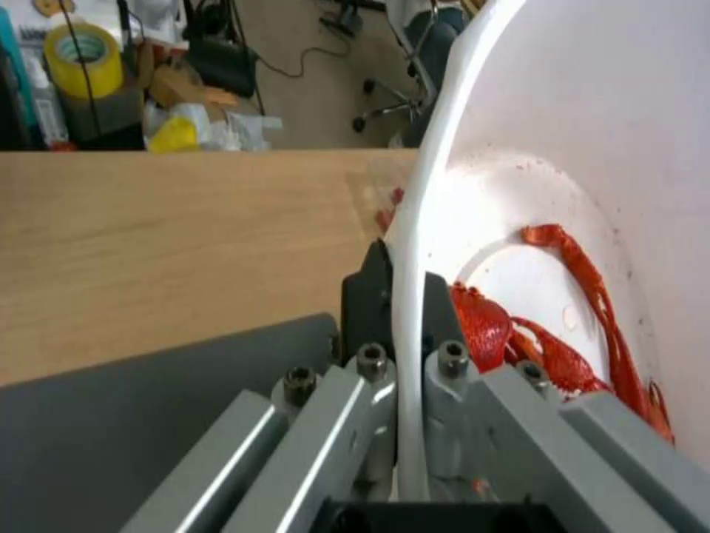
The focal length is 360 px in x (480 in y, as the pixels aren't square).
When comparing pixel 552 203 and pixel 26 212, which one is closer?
pixel 552 203

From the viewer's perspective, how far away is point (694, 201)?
0.21 m

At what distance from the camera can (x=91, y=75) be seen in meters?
0.70

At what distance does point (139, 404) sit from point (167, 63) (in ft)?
4.69

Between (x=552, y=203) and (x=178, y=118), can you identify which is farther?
(x=178, y=118)

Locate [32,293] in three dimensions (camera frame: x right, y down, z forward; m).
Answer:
(-0.372, 0.020, 0.409)

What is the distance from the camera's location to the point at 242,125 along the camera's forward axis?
1.72m

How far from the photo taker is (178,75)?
1.52 meters

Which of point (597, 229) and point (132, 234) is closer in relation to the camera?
point (597, 229)

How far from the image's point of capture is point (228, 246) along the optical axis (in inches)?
20.94

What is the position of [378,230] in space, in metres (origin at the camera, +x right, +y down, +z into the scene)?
(0.044, -0.054, 0.657)

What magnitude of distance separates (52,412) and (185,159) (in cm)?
32.8

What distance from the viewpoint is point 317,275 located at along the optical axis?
22.30 inches

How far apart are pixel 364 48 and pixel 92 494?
8.896 ft

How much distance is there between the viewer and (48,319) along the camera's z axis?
403mm

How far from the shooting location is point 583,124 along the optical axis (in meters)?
0.22

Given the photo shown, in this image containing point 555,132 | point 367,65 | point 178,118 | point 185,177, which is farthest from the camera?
point 367,65

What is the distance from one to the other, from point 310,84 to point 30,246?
1974 mm

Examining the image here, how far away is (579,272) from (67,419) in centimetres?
47.9

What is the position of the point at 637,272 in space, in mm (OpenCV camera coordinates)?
(186, 1, 232)

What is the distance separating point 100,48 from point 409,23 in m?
1.47

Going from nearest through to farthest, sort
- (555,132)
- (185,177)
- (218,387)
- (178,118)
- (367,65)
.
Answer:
(555,132)
(218,387)
(185,177)
(178,118)
(367,65)

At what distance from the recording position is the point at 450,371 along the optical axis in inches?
3.91
